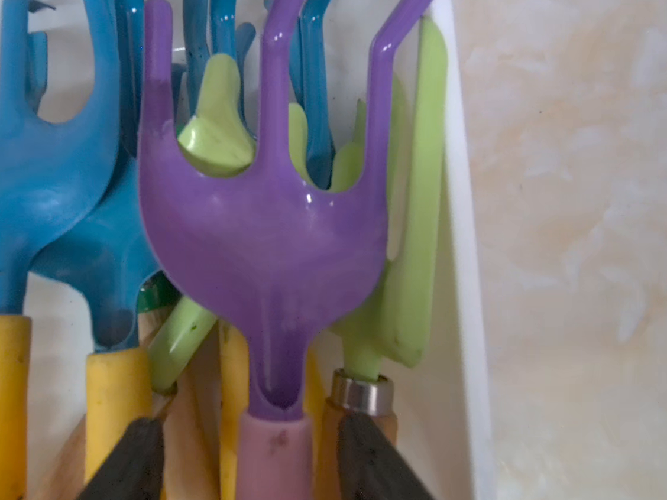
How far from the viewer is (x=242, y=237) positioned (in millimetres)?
99

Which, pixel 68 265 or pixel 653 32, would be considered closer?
pixel 68 265

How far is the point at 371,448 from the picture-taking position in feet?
0.301

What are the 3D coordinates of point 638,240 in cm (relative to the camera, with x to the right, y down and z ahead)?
(11.5, -0.4, 18.6)

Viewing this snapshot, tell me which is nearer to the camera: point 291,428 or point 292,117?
point 291,428

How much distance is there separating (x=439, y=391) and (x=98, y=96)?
0.127m

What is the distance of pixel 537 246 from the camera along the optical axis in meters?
0.183

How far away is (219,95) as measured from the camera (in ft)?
0.348

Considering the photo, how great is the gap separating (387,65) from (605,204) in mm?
116

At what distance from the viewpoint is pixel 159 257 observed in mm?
91

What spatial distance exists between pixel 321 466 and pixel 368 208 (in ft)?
0.243

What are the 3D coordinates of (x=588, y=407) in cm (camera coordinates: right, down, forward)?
(9.2, 5.5, 18.0)

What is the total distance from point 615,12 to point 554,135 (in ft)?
0.187

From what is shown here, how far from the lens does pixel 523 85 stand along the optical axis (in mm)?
187

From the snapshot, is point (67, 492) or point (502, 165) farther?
point (502, 165)

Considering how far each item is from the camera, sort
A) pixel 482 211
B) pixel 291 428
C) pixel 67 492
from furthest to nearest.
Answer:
1. pixel 482 211
2. pixel 67 492
3. pixel 291 428

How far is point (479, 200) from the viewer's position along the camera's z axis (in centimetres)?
18.2

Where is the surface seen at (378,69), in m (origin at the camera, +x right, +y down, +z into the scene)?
(0.012, -0.050, 0.120)

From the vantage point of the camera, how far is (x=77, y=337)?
0.161 metres

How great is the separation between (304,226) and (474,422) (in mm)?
61

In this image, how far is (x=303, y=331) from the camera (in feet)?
0.332

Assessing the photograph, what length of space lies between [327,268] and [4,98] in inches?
4.44

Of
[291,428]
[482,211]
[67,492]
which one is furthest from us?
[482,211]
